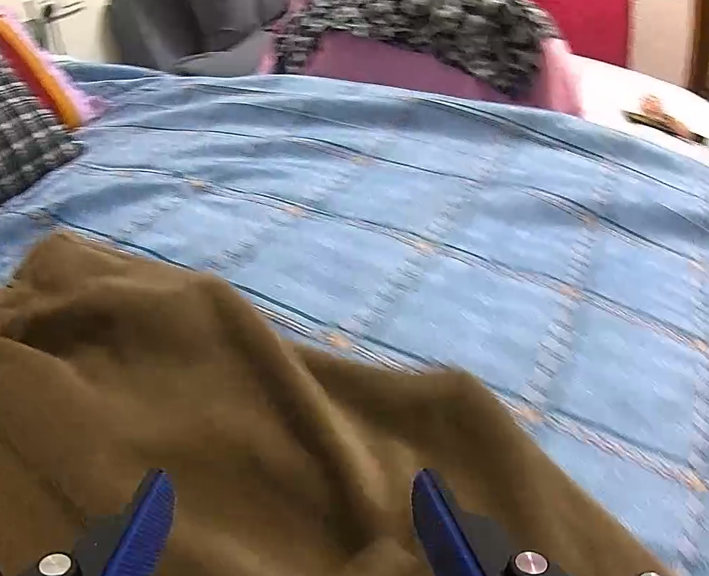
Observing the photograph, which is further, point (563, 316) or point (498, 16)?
point (498, 16)

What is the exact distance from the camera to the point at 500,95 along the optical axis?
33.92 inches

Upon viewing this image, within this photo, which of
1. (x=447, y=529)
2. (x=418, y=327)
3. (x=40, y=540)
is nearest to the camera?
(x=447, y=529)

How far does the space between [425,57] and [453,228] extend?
26.34 inches

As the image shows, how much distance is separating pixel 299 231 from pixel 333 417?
0.22 metres

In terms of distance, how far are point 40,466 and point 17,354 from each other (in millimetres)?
81

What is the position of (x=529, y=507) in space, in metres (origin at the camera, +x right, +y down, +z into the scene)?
(0.083, 0.095, 0.174)

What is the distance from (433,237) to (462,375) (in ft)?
0.61

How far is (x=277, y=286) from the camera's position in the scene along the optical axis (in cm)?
34.1

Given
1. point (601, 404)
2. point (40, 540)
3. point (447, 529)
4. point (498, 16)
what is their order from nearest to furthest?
point (447, 529) → point (40, 540) → point (601, 404) → point (498, 16)

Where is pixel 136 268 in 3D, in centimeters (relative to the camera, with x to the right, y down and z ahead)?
(-16.0, -1.9, 30.2)

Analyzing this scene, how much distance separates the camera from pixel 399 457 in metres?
0.21

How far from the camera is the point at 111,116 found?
705 millimetres

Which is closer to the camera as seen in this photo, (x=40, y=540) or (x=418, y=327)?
(x=40, y=540)

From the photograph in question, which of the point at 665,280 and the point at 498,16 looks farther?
the point at 498,16

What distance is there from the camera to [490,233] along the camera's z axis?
0.39 m

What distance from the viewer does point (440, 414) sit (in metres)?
0.22

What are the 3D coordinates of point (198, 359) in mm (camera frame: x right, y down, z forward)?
(-89, 39, 240)

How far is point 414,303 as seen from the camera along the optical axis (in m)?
0.33

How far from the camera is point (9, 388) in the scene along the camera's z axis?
205mm

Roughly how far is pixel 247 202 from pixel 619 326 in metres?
0.36

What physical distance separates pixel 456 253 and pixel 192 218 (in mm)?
255

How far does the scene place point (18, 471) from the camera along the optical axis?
18.0cm
